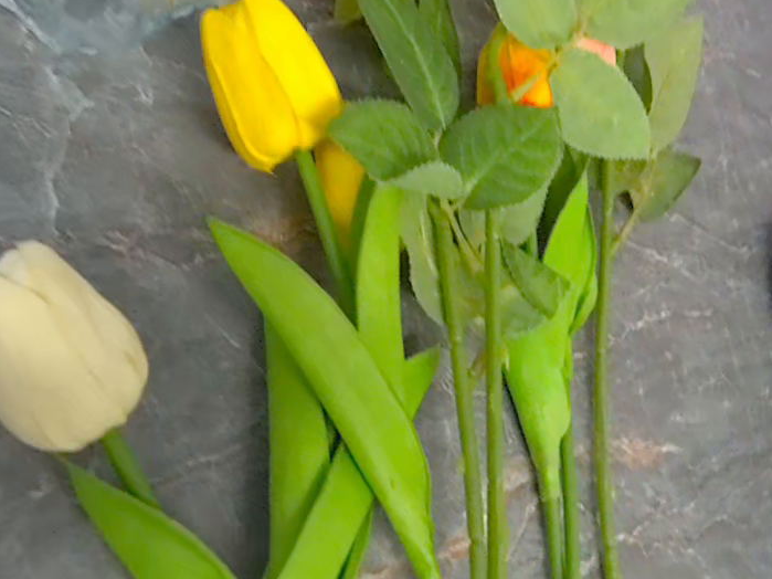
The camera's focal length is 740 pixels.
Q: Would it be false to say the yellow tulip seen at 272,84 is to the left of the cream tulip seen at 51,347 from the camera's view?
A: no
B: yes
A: B
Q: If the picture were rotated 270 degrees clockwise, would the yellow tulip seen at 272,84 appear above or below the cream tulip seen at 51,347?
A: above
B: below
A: A
